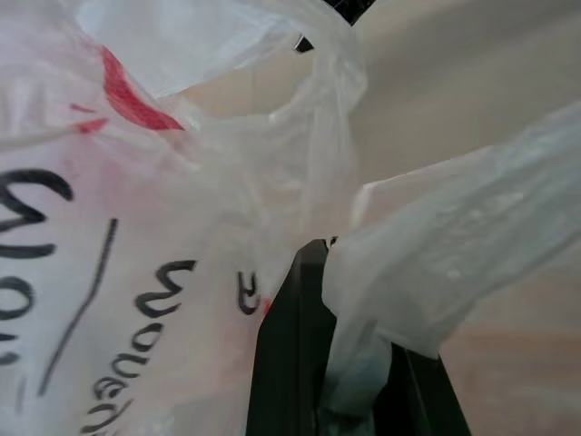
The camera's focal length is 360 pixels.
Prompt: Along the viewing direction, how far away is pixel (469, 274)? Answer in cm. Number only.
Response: 7.5

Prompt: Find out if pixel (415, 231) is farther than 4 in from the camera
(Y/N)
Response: N

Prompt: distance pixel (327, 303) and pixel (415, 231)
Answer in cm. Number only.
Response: 2.4

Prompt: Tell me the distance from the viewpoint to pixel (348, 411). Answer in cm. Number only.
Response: 6.5

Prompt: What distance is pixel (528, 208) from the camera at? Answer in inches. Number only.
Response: 2.9

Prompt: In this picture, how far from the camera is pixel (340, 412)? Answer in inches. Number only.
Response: 2.6

